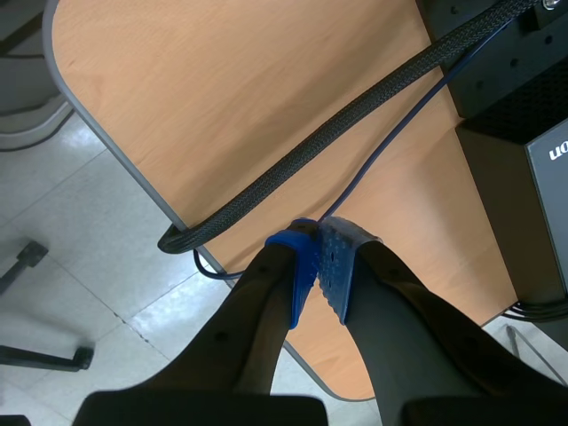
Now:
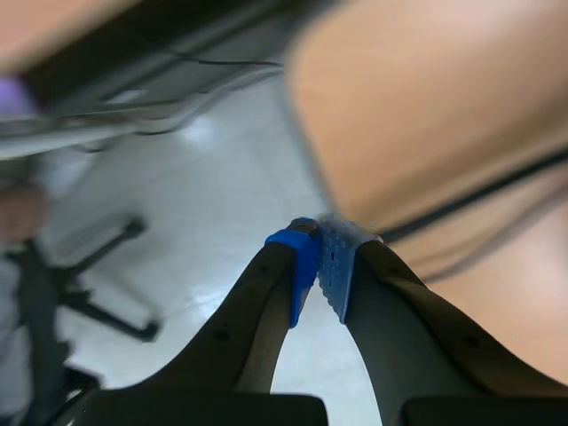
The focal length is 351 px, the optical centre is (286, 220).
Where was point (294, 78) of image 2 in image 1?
[62, 63]
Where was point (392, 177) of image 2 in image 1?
[214, 156]
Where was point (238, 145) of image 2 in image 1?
hidden
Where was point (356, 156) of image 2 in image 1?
[166, 141]
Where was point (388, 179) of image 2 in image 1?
[210, 159]
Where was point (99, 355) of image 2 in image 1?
[31, 399]
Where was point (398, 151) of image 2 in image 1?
[210, 126]
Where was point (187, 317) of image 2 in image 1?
[120, 335]
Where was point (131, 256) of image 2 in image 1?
[38, 286]
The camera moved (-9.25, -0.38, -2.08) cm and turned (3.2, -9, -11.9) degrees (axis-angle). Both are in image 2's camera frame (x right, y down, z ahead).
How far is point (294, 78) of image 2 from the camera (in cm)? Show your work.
Match in image 1: (62, 63)
Lens distortion: small
With the camera's turn undone = (62, 63) rotated by (-3.2, 9, 11.9) degrees = (168, 63)
Shift in x = 168 - 294 = -126 px
Pixels from centre = 168 - 286 = -118 px
Depth = (focal length × move right - pixels from centre × move ahead) / shift = (351 × (-9.25) - (-118) × (-2.08)) / (-126) = (-3246.75 - 245.44) / (-126) = -3492.19 / (-126) = 27.7 cm
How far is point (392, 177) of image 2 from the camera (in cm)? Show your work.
Match in image 1: (214, 156)
Lens distortion: small
With the camera's turn undone = (214, 156) rotated by (-3.2, 9, 11.9) degrees = (282, 169)
Shift in x = 282 - 392 = -110 px
Pixels from centre = 282 - 286 = -4 px
Depth = (focal length × move right - pixels from centre × move ahead) / shift = (351 × (-9.25) - (-4) × (-2.08)) / (-110) = (-3246.75 - 8.32) / (-110) = -3255.07 / (-110) = 29.6 cm
